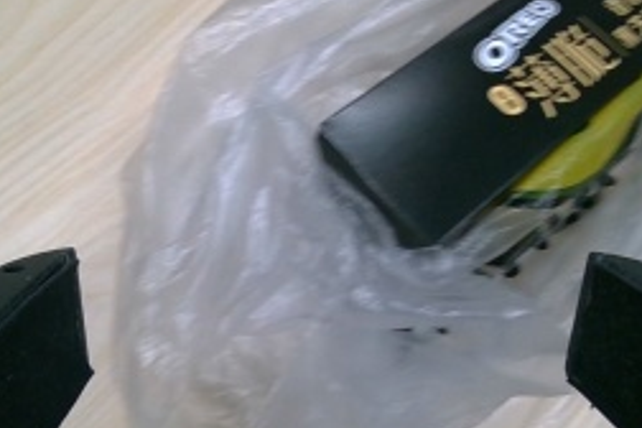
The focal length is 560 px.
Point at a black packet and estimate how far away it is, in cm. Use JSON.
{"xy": [452, 128], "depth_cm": 17.8}
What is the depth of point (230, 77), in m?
0.232
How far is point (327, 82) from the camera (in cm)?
23.3
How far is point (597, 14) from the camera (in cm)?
19.6
